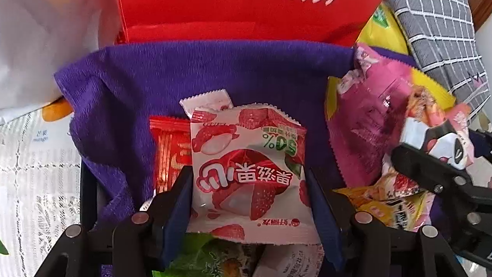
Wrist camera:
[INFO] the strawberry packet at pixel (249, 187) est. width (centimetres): 5.2
